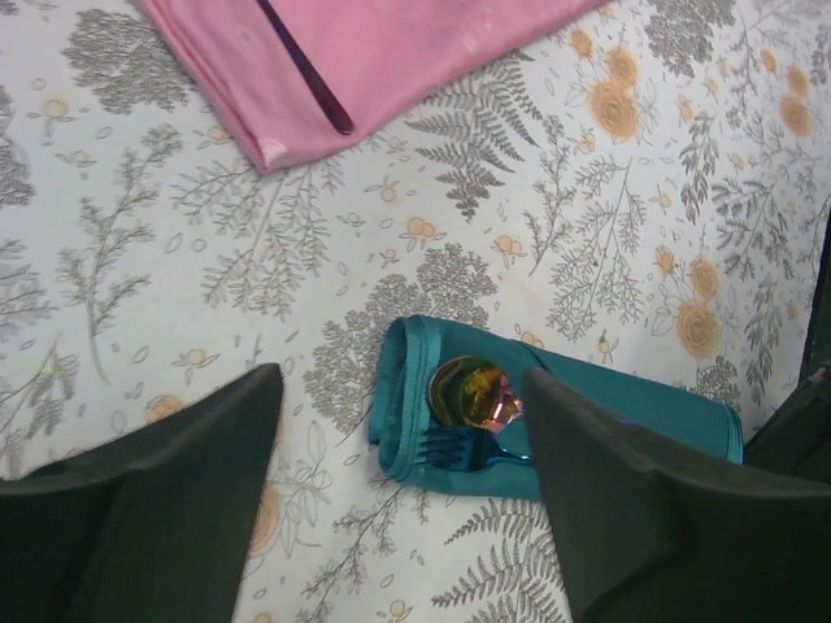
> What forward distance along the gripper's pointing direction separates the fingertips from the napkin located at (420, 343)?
6.8 cm
